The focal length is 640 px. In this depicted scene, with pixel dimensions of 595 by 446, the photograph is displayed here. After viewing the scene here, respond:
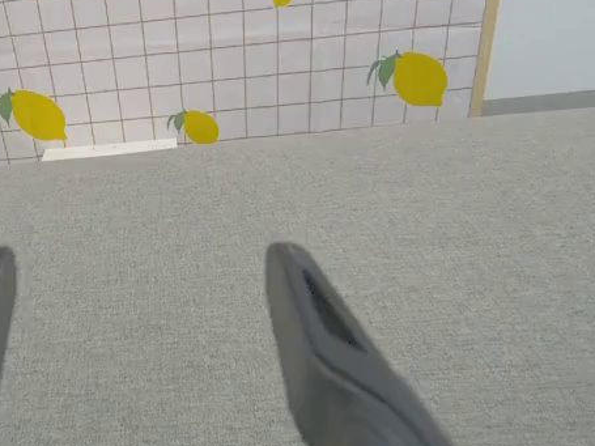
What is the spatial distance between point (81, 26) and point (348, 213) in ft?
2.170

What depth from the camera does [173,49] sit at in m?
0.943

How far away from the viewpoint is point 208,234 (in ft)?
1.242

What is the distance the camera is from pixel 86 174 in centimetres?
45.6

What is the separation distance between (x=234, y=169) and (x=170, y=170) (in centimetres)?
4.7

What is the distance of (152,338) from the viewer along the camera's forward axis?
0.997 feet

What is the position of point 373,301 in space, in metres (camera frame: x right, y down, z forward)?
(0.035, 0.038, 0.332)

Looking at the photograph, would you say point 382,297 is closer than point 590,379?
No

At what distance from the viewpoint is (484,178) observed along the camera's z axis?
44.1cm

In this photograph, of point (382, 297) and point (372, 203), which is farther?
point (372, 203)

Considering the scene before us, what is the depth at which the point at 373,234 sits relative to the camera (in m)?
0.380

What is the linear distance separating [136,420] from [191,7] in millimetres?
768

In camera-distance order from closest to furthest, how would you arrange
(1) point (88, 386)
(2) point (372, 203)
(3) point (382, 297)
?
(1) point (88, 386) < (3) point (382, 297) < (2) point (372, 203)

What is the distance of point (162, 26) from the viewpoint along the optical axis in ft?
3.026

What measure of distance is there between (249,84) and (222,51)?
6.7cm

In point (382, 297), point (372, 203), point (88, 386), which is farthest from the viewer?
point (372, 203)

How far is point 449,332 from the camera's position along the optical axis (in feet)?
1.037

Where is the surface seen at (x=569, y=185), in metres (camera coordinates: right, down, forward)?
(0.156, -0.023, 0.435)

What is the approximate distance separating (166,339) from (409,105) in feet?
2.752

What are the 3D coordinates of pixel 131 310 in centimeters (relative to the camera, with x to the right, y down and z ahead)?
(-8.3, 4.5, 32.1)

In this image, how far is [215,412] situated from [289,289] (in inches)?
7.30

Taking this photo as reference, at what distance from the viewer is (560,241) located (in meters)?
0.380
